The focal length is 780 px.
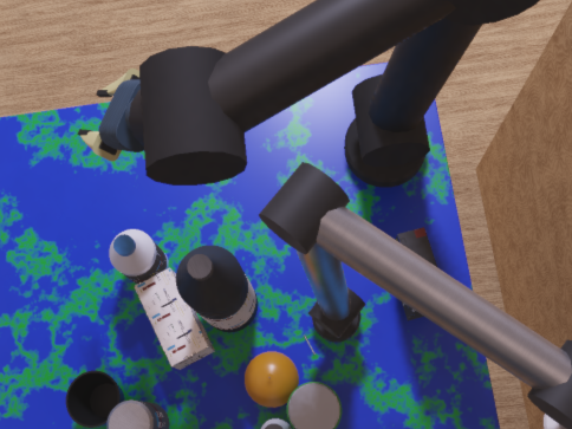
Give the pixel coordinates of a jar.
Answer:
[313, 410]

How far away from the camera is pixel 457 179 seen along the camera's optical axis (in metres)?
2.033

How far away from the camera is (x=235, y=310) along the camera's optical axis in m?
1.063

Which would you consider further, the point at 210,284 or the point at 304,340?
the point at 304,340

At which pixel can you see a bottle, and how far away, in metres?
(137, 255), 1.130 metres

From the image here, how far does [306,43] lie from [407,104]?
32.0cm

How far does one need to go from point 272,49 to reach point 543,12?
162.9 cm

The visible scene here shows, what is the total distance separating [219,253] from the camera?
99.7 centimetres

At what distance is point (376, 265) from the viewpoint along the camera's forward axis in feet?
2.244

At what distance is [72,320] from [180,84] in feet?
2.078

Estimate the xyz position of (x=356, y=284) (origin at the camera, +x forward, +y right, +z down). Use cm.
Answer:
(123.5, 11.1, 11.0)

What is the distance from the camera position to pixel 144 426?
1.076m

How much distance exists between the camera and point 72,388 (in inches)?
45.16

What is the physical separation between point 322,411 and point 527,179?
2.547 feet

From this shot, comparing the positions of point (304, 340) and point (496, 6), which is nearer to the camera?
point (496, 6)

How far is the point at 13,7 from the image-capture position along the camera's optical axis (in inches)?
88.13

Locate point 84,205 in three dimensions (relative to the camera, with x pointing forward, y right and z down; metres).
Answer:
(1.293, -0.338, -0.016)

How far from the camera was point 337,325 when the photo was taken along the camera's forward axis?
3.591 feet

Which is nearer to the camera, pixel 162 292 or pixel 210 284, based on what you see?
pixel 210 284

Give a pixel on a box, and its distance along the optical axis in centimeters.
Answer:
(174, 320), 116.4 centimeters
